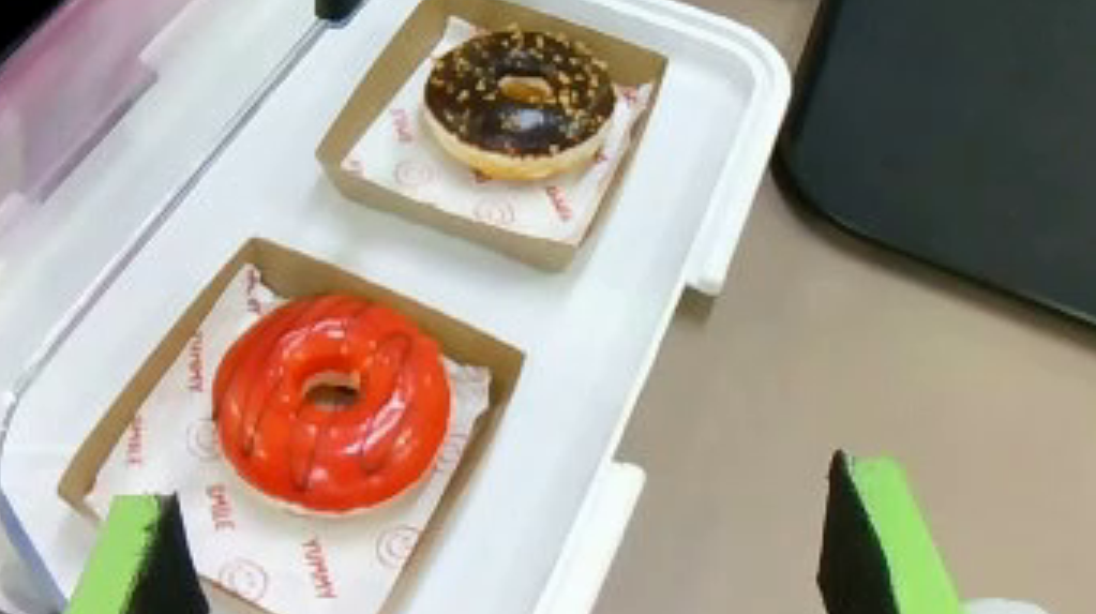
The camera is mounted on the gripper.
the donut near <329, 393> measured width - 9.1 cm
